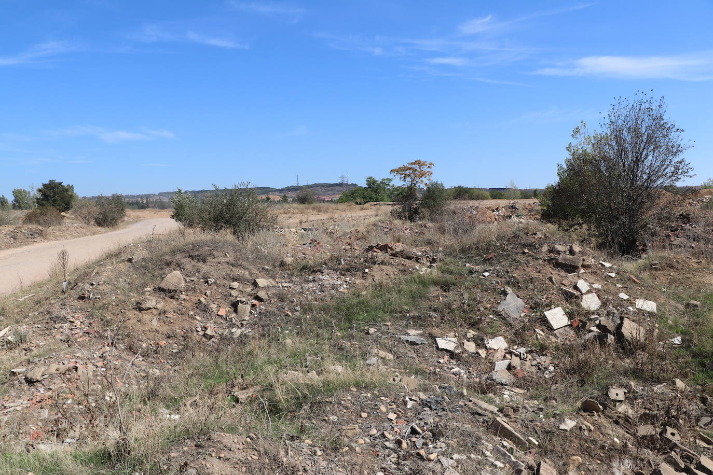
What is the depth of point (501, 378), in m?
5.535
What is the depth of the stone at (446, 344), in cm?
633.8
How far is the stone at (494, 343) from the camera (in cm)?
637.9
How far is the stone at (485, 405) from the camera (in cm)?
438.7
